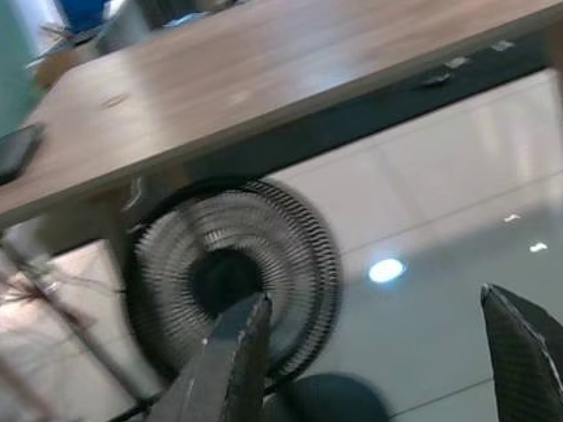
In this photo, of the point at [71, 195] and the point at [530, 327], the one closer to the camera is the point at [530, 327].
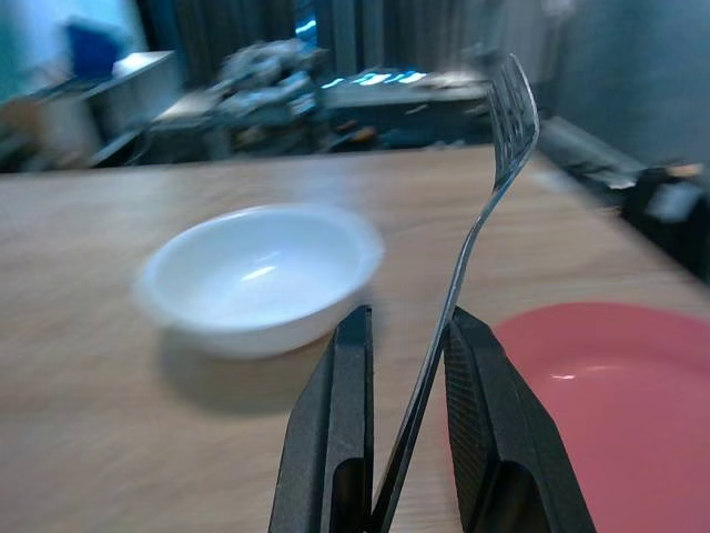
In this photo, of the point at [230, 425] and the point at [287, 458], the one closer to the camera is the point at [287, 458].
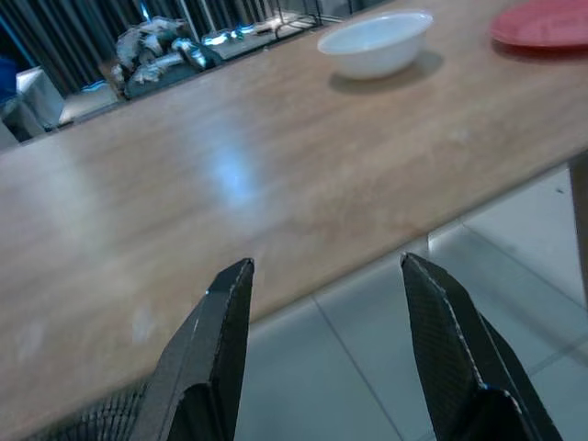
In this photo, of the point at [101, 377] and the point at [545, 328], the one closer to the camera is the point at [101, 377].
